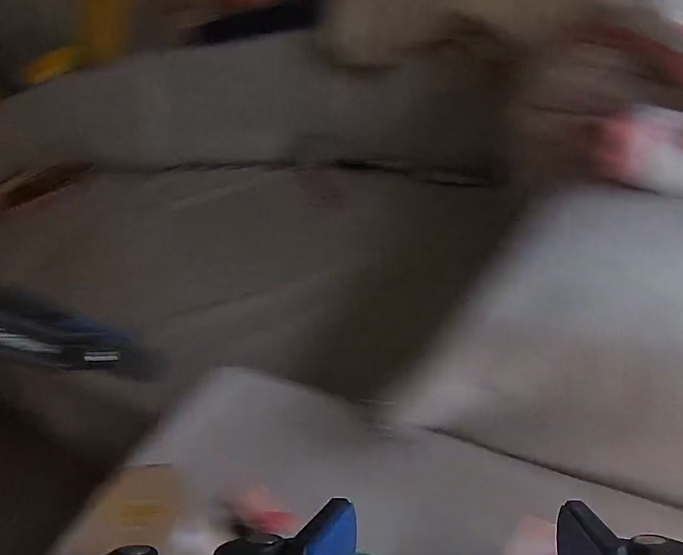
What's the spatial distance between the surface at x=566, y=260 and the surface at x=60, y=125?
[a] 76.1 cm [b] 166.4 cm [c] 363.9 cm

[b]

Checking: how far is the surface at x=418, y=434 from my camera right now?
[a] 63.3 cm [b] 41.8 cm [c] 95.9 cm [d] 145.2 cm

[b]

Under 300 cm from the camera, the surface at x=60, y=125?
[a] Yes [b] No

[a]

